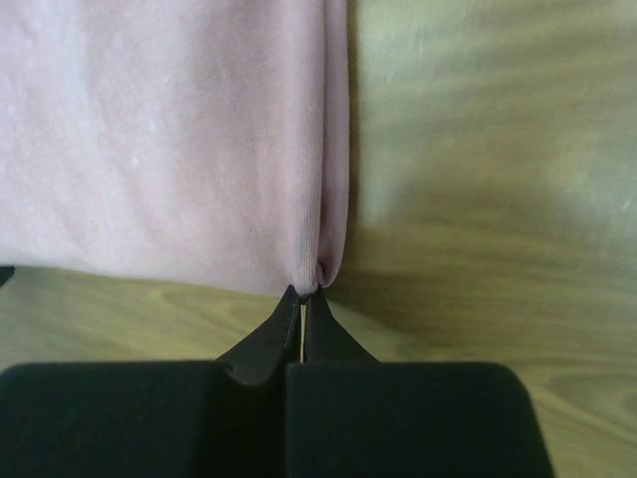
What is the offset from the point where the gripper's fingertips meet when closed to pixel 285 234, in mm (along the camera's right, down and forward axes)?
(-6, -22, -13)

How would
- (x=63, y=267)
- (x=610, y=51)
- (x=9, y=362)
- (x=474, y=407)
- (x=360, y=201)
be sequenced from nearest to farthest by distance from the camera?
(x=474, y=407) → (x=610, y=51) → (x=360, y=201) → (x=63, y=267) → (x=9, y=362)

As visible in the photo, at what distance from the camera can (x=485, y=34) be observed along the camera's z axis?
0.317 feet

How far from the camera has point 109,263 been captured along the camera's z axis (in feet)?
0.643

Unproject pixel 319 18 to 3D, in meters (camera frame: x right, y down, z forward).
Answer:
(0.000, -0.063, 0.109)

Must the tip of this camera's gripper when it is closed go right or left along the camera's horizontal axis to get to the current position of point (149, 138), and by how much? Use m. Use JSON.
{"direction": "left", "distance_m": 0.062}

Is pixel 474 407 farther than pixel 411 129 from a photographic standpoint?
No

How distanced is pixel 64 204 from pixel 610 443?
24.9cm

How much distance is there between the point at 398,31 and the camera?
0.346 feet

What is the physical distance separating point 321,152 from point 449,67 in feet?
0.141

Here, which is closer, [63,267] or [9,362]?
[63,267]

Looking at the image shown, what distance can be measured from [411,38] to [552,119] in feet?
0.138

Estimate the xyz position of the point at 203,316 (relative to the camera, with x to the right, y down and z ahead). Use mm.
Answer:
(-59, 37, 195)

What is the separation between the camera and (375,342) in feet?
0.491

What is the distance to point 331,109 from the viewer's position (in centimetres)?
11.7

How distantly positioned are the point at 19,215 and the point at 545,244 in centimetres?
25.8

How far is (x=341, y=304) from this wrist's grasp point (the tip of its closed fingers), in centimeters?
1.5

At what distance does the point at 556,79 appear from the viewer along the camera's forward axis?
0.306 feet

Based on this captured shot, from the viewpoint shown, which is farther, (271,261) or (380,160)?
(271,261)

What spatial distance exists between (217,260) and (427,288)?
0.272 feet

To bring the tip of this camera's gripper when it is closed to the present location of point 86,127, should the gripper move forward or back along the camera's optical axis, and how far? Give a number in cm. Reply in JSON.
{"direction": "forward", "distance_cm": 2.2}

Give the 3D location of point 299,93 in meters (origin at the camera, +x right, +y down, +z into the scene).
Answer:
(-0.007, -0.044, 0.117)

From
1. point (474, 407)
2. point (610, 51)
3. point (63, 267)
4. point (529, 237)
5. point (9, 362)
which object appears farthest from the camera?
point (9, 362)

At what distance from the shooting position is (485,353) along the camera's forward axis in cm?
13.0

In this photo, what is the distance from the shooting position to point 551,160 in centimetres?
10.0

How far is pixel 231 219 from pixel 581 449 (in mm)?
143

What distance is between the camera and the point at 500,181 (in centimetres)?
10.8
